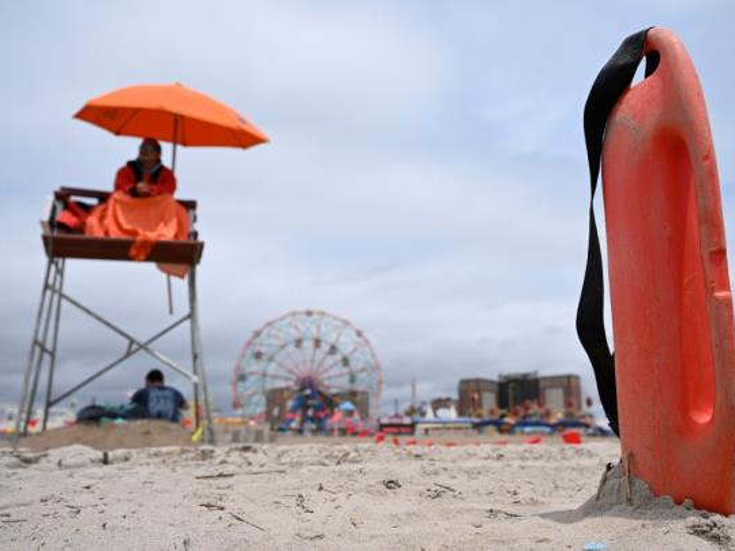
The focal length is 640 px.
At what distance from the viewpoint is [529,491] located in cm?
286

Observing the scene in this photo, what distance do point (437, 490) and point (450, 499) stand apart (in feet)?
0.74

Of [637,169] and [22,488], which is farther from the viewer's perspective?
[22,488]

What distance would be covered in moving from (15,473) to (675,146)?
3763mm

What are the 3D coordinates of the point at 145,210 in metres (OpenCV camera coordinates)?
(-2.19, -0.64, 6.38)

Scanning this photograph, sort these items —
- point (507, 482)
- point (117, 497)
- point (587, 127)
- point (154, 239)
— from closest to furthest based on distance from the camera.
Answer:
1. point (587, 127)
2. point (117, 497)
3. point (507, 482)
4. point (154, 239)

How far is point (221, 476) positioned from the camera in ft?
10.8

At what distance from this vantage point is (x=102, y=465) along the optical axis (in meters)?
4.18

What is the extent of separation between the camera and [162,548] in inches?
69.8

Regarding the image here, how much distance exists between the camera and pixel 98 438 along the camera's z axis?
19.3 ft

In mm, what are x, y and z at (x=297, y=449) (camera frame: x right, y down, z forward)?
(-630, 1579, 5834)

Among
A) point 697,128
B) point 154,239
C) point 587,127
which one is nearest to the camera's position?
point 697,128

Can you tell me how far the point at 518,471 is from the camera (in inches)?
151

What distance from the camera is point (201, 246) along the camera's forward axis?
20.8 ft

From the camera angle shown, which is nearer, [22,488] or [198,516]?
[198,516]

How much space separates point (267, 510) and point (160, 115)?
6.51 meters

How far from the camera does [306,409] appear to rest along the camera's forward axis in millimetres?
28842

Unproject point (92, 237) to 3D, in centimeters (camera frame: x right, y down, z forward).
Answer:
(-257, -35, 605)

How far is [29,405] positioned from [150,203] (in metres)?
2.33

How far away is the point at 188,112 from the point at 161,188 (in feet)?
2.72

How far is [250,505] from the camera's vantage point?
241 cm

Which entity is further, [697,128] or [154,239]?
[154,239]

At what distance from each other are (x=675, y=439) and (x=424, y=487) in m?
1.34
